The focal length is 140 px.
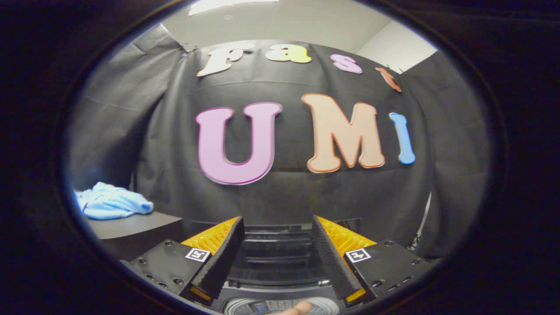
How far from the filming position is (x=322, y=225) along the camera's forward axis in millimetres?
120

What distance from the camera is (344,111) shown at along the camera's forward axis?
47.9 centimetres

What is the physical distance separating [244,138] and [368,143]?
444 mm

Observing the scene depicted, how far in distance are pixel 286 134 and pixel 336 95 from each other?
0.30m

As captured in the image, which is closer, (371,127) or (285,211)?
(285,211)

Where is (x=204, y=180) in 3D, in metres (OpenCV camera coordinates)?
(-0.260, 0.067, 0.424)

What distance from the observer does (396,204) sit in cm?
43.6

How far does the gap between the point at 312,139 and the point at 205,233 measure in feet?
1.38

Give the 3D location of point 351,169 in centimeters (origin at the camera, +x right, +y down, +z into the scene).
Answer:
(23.1, 2.2, 44.7)

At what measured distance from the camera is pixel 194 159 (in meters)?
0.43

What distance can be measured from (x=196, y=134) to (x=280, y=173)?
34.0 centimetres

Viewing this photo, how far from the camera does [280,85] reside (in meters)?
0.48

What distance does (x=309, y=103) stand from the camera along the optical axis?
1.517ft

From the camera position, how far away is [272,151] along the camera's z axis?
1.441ft

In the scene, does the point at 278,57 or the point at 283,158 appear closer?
the point at 283,158

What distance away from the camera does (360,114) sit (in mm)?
480

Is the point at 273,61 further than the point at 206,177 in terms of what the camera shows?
Yes

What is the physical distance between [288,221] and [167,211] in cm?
47.4

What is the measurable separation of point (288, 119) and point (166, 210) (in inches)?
24.33

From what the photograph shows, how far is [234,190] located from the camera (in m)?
0.42

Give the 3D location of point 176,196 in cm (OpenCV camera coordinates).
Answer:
(-39.7, 14.2, 41.1)
